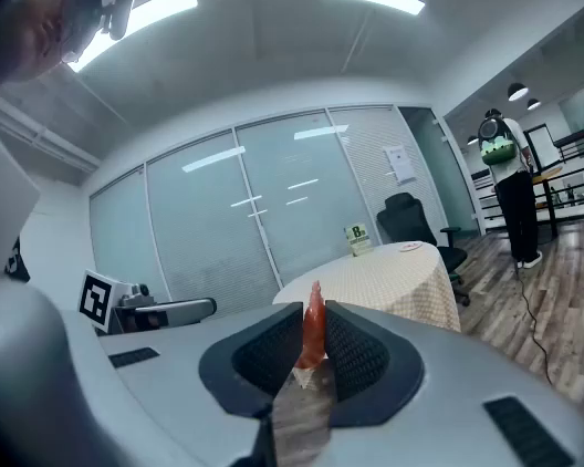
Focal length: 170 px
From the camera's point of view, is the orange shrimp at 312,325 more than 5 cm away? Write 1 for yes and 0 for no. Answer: 1
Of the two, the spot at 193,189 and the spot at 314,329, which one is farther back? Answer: the spot at 193,189
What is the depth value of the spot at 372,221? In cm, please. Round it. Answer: about 162 cm
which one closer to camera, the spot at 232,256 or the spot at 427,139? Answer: the spot at 232,256
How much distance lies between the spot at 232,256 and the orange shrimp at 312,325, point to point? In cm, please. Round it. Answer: about 153 cm
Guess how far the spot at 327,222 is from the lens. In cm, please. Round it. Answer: about 159 cm
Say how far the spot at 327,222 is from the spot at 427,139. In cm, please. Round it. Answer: about 247 cm
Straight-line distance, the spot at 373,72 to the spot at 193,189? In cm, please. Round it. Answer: about 301 cm
